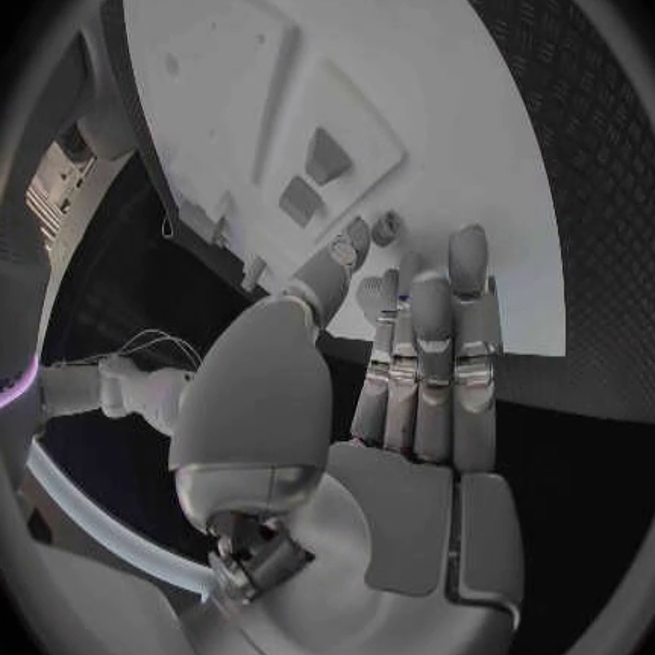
Which is nearer to the camera, would you say: point column 502, row 149 or point column 354, row 208?
Answer: point column 502, row 149
Which is nearer to the camera, would you say: point column 213, row 229 or point column 369, row 297?
Answer: point column 369, row 297
Which is nearer to the camera, would you say: point column 220, row 166 or point column 269, row 272?
Answer: point column 220, row 166
2 inches: is point column 495, row 223 farther than that from the camera?
Answer: yes
Let me check the distance from point column 354, row 208 to point column 213, row 229. [inches] A rough figure will do. Leave out the unit.
Answer: 8
